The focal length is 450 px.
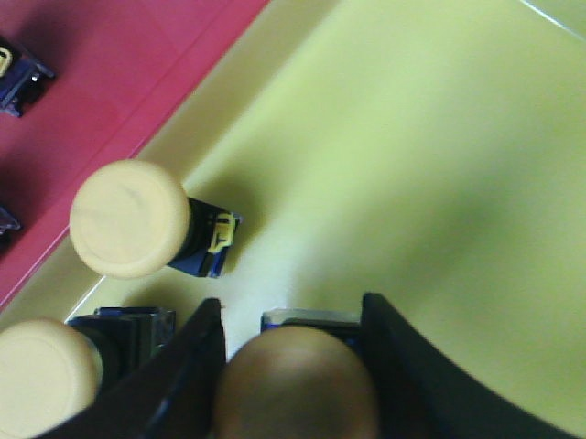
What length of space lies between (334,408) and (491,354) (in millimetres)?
125

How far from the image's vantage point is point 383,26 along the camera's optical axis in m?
0.223

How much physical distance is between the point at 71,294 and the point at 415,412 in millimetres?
186

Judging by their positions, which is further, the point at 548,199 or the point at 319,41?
the point at 319,41

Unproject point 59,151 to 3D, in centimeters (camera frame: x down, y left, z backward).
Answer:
(-2.9, 11.7, -23.1)

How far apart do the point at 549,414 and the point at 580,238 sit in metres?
0.074

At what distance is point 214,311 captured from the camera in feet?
0.347

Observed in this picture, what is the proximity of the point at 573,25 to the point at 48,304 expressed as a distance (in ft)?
0.892

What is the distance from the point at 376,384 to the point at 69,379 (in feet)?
0.302

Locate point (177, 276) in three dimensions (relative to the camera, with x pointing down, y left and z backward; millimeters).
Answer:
(32, 54, -216)

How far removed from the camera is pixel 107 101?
23.2 centimetres

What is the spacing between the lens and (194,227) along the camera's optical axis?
0.166m

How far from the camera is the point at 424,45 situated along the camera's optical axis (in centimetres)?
21.8

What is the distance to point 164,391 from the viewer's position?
0.244 feet

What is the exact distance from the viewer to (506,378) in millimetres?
189

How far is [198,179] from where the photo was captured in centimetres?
22.2

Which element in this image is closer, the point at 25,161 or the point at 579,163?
the point at 579,163

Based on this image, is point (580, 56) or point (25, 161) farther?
point (25, 161)

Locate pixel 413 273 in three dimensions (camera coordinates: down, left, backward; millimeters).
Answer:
(29, -55, -202)

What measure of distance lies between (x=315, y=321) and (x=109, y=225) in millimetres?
71

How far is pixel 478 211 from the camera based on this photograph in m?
0.202
